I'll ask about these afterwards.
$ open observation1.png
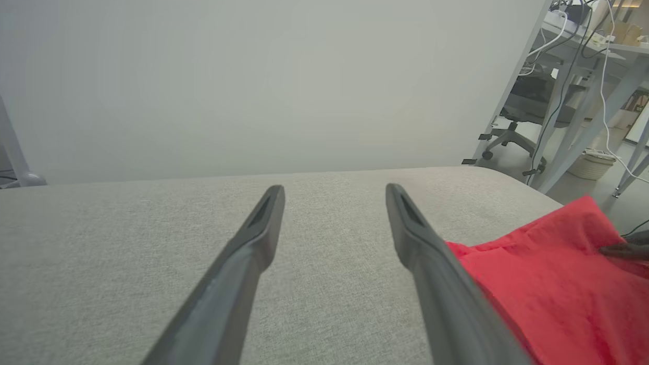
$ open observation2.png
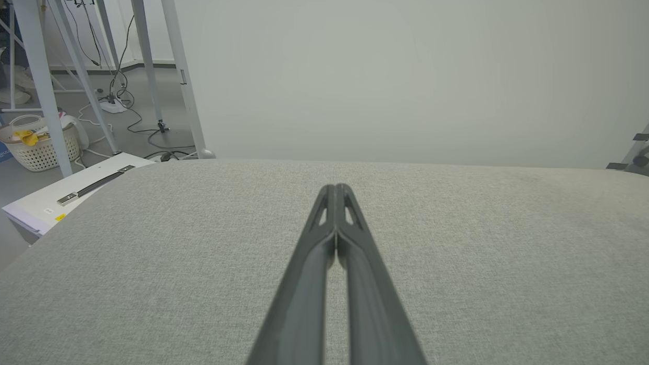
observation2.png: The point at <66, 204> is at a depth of 0.572 metres.
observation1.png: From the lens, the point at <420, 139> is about 0.668 metres away.
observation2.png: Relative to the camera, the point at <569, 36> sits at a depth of 0.455 metres.
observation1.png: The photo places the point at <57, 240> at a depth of 0.227 metres.
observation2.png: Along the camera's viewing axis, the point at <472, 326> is 0.202 metres out.
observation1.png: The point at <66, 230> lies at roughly 0.239 metres from the camera.
